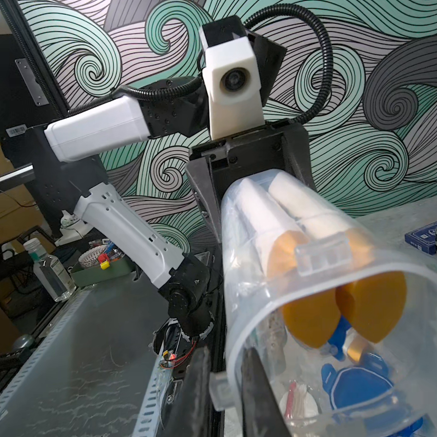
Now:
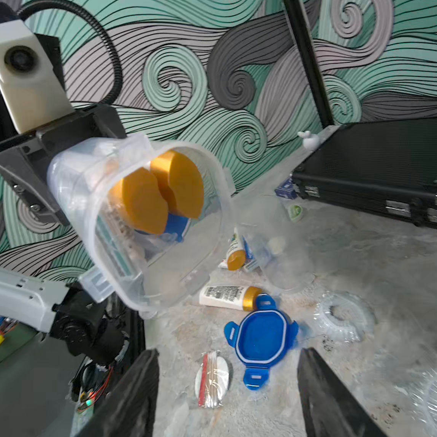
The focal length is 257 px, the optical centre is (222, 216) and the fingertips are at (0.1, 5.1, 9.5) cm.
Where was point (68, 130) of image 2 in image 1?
[254, 146]
